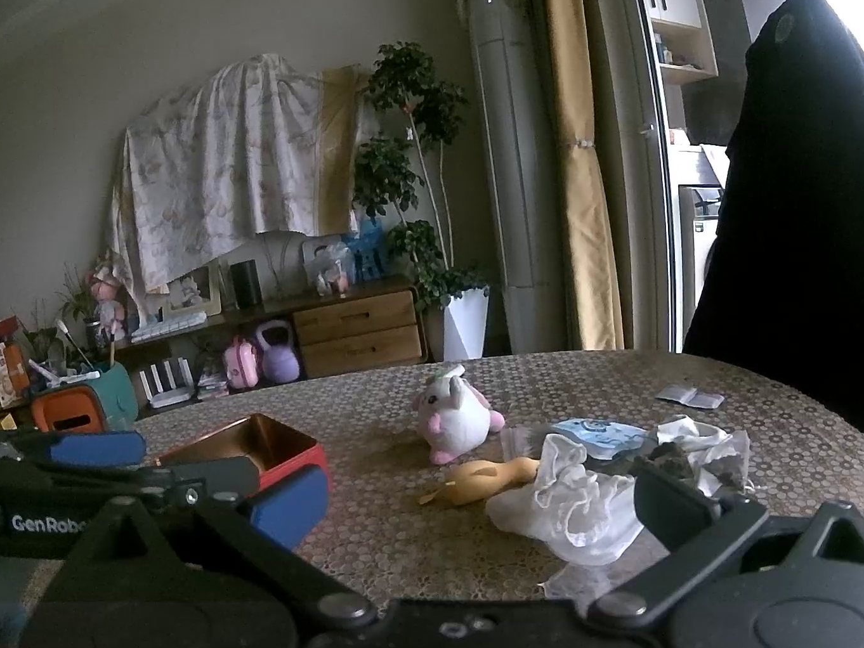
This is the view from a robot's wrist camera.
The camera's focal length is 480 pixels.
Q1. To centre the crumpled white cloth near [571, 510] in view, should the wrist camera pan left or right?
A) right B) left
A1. A

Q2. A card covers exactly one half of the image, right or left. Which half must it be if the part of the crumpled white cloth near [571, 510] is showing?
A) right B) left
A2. B

